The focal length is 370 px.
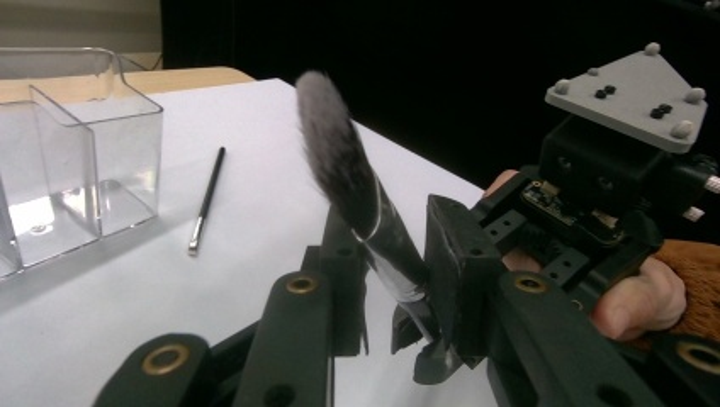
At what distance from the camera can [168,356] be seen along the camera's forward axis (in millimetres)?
55

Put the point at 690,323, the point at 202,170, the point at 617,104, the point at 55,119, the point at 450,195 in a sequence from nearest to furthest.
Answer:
the point at 617,104 < the point at 55,119 < the point at 690,323 < the point at 202,170 < the point at 450,195

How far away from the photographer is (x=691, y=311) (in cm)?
19.6

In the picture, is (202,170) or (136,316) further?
(202,170)

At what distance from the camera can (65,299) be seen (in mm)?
199

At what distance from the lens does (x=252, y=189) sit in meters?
0.332

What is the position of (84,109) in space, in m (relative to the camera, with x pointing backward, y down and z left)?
(-0.235, -0.061, 0.178)

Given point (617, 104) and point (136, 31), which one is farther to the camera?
point (136, 31)

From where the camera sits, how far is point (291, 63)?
41.55 inches

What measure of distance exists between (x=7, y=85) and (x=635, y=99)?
12.03 inches

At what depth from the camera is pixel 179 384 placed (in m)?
0.050

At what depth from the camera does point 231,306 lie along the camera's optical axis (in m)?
0.229

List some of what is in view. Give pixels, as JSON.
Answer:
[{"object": "makeup brush", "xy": [343, 173]}]

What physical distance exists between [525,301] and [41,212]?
0.773 ft

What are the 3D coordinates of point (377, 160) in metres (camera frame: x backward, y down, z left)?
(-0.459, -0.054, -0.021)

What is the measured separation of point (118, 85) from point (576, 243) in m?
0.280

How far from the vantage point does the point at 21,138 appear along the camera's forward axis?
0.546 ft

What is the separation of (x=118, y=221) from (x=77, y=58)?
10.1 cm
